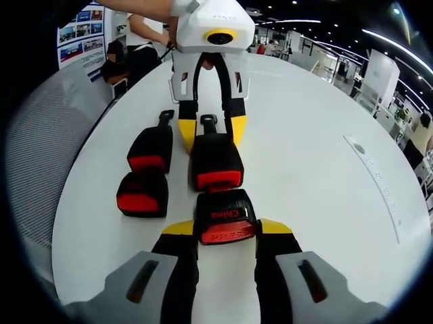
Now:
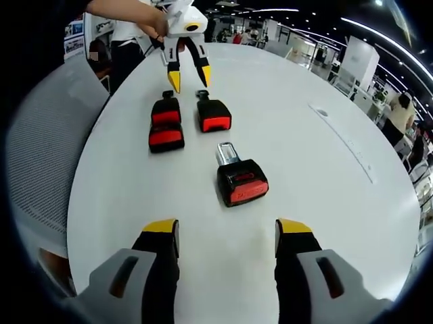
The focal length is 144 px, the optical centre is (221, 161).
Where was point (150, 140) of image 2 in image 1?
[118, 203]
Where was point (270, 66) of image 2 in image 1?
[297, 81]
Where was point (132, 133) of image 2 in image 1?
[111, 174]
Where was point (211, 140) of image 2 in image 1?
hidden
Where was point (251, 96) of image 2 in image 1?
[276, 124]
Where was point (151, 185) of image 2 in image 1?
[121, 263]
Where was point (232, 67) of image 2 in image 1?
[254, 81]
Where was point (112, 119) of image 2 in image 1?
[99, 143]
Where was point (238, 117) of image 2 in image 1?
[256, 162]
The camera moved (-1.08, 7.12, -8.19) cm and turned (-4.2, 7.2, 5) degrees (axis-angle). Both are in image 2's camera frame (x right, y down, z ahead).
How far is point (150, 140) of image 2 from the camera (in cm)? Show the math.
Match in image 1: (118, 203)
Lens distortion: too large to triangulate
Estimated depth ≈ 18.1 cm
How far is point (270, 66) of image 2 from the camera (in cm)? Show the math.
Match in image 1: (297, 81)
Lens distortion: too large to triangulate
Estimated depth ≈ 60.0 cm
